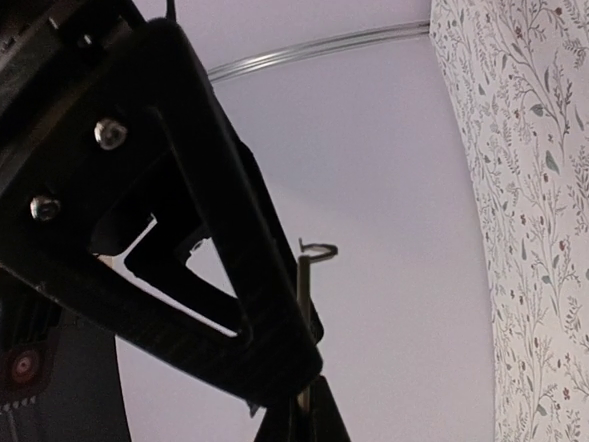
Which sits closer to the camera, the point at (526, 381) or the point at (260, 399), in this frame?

The point at (260, 399).

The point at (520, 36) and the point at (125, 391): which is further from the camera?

The point at (125, 391).

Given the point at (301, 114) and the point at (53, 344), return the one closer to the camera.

The point at (53, 344).

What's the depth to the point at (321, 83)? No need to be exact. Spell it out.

Eighty centimetres.

